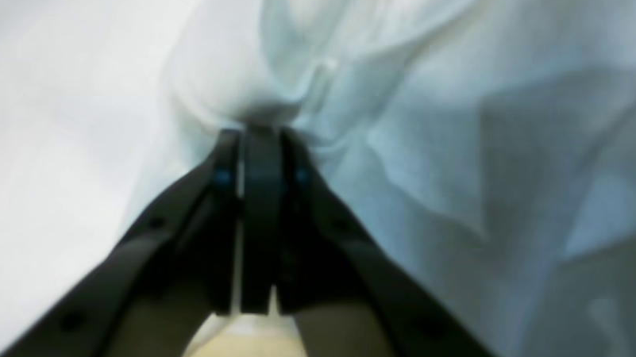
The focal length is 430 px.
Estimate the camera's range to point x=11, y=21.
about 0.125 m

Estimate the camera's range to point x=142, y=239.
about 0.078 m

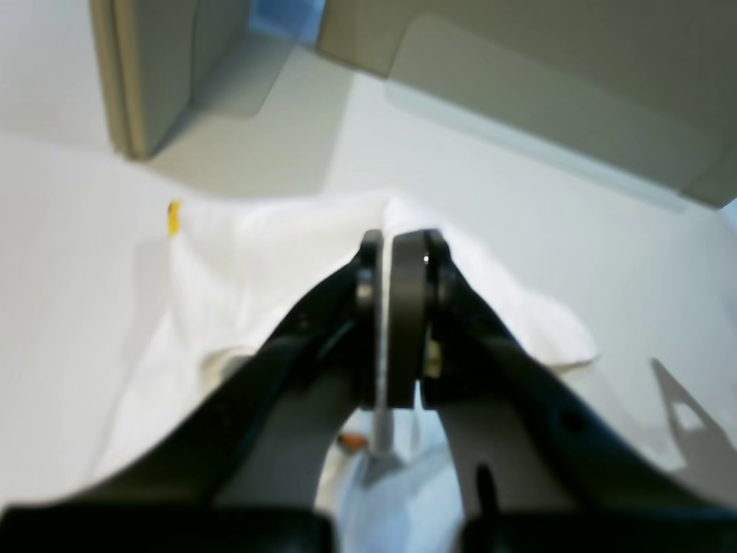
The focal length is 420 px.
Estimate the camera's range to point x=652, y=320.
about 0.421 m

Estimate the camera's range to point x=409, y=356.
about 0.096 m

